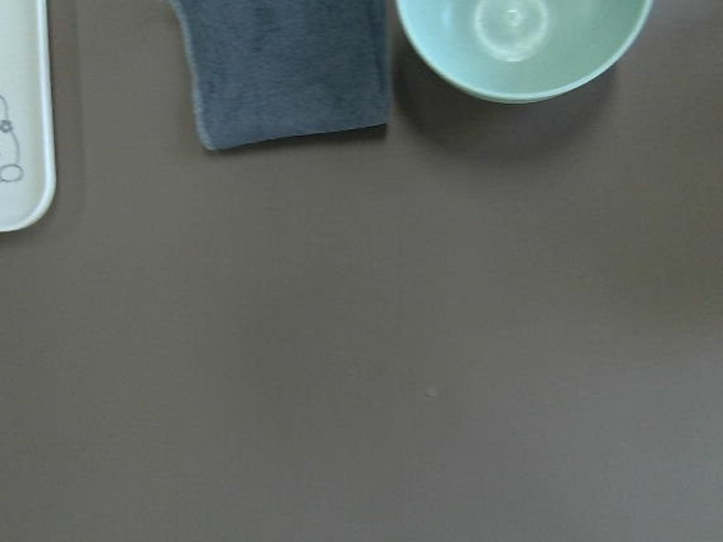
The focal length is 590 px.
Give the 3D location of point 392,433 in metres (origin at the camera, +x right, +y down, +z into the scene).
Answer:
(0.019, 0.103, 0.376)

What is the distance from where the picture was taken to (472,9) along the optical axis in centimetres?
36.4

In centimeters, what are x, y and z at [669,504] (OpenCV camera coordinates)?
(18.3, 13.9, 35.1)

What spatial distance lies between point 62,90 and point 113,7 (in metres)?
0.068

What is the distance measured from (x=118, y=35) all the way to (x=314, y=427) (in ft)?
0.982

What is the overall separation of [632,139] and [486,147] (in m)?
0.087

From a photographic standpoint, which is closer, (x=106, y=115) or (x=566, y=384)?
(x=566, y=384)

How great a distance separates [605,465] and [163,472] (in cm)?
28.3

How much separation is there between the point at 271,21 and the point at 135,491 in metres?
0.325

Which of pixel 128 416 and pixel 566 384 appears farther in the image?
pixel 128 416

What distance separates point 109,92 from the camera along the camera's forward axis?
40.9cm

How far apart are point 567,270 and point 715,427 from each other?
125 mm

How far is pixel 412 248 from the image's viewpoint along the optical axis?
1.235 feet

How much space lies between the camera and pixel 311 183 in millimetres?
387

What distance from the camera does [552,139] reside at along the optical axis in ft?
1.196

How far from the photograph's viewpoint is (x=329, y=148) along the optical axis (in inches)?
15.20

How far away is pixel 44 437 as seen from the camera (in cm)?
41.0

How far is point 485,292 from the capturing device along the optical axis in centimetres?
36.9

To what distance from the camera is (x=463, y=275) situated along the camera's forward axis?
0.371 m

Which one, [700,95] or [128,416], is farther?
[128,416]

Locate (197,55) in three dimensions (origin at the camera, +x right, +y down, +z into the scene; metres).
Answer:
(-0.109, -0.143, 0.391)
